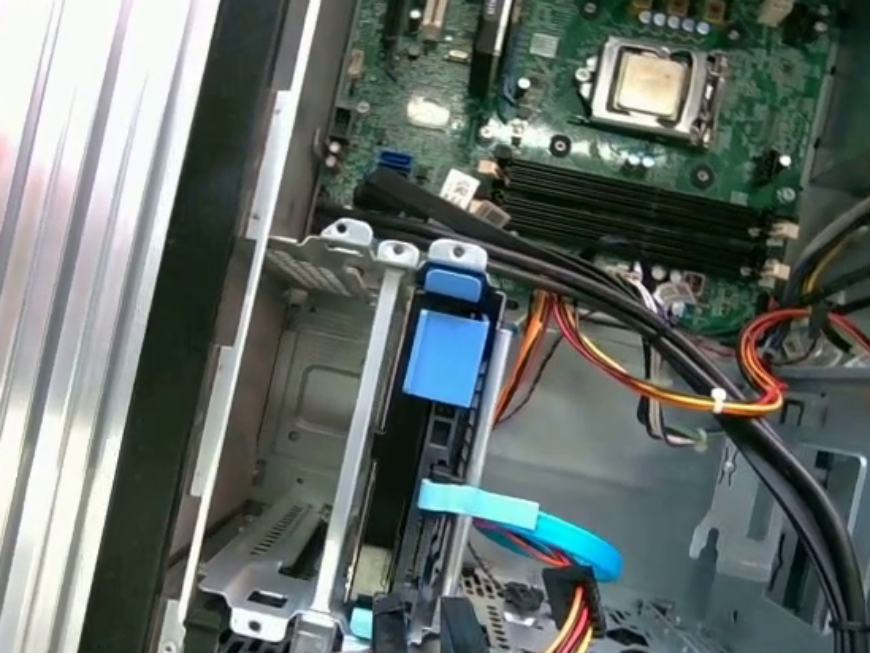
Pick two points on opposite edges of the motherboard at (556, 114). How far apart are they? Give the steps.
Real span ≈ 24.9 cm
Opposite edges: (344, 71), (809, 167)
Span in the image = sqrt((809 - 344)^2 + (167 - 71)^2) = 475 px
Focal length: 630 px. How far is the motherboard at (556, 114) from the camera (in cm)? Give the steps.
Distance = focal length * real span / span in the image = 630 * 24.9 / 475 = 33.0 cm
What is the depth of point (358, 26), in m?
0.333
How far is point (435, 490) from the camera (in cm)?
17.9
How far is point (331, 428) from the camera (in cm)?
34.6
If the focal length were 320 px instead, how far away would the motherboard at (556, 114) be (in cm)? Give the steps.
Distance = focal length * real span / span in the image = 320 * 24.9 / 475 = 16.8 cm
